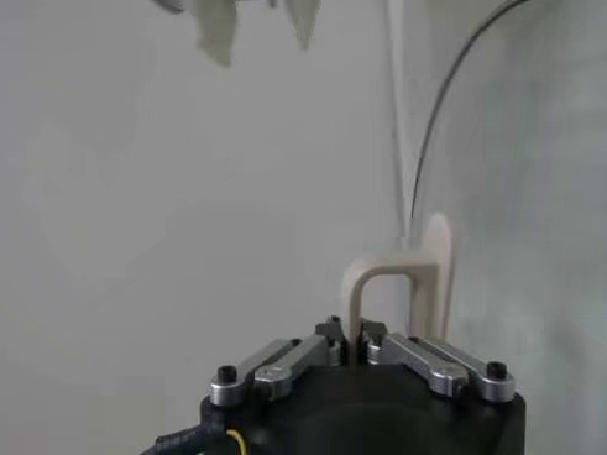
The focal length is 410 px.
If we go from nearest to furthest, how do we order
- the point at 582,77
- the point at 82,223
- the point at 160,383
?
the point at 582,77 < the point at 82,223 < the point at 160,383

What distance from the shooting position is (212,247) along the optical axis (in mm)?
592

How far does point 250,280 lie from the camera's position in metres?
0.60

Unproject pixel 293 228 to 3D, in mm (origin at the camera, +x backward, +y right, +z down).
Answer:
(-588, -13, 1)

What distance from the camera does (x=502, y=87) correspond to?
0.856ft

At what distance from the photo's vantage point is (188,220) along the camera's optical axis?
0.58 metres

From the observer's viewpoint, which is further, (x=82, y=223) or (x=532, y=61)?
(x=82, y=223)

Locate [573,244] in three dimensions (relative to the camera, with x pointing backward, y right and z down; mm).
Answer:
(-206, 143, 9)

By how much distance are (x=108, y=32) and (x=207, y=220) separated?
0.896 ft

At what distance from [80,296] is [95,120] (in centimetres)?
25.0

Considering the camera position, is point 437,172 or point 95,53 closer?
point 437,172

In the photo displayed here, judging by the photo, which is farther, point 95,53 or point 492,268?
point 95,53

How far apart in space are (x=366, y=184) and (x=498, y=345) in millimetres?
318

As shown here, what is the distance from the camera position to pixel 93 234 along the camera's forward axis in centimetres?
58.7

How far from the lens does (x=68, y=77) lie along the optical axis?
549 millimetres

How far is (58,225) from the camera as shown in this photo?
584mm

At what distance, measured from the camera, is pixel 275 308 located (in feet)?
2.00

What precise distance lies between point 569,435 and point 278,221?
428 mm

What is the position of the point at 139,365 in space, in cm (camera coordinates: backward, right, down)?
(-62.2, -24.6, 20.8)

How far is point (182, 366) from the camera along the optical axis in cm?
62.4

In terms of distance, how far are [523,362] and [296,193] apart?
0.38m

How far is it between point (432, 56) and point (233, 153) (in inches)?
11.59

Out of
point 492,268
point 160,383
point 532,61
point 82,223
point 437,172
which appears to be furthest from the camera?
point 160,383
